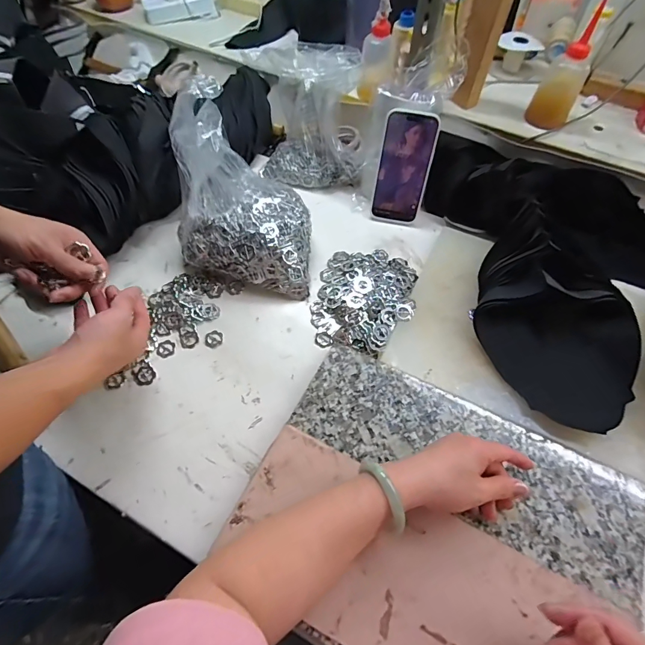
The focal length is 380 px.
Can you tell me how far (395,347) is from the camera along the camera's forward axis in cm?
50.7

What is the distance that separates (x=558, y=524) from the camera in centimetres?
39.1

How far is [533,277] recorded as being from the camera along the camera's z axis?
0.474 m

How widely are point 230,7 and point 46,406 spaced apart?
39.53 inches

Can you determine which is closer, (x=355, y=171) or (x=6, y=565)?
(x=6, y=565)

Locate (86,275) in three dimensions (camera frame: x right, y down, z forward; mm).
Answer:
(-260, -52, 422)

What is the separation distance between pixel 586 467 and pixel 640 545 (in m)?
0.078

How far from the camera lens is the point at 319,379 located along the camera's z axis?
1.553 feet

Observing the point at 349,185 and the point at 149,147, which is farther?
the point at 349,185

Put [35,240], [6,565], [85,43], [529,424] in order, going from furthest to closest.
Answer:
[85,43] > [529,424] > [35,240] > [6,565]

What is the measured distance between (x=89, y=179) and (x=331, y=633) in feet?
2.089

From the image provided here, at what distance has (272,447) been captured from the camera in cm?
43.0

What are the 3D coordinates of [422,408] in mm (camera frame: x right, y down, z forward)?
(120, 103, 456)

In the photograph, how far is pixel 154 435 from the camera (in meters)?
0.459

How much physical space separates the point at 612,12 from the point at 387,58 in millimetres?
378

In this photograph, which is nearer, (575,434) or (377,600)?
(377,600)

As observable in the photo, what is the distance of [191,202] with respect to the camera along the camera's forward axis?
53.0cm

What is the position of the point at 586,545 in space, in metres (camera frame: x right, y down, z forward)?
(0.264, 0.223, 0.382)

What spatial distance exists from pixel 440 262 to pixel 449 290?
0.064 metres

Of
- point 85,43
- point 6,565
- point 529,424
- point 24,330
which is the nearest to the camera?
point 6,565

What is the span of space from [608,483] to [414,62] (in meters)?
0.617

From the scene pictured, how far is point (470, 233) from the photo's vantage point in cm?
62.5

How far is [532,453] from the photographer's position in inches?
16.93
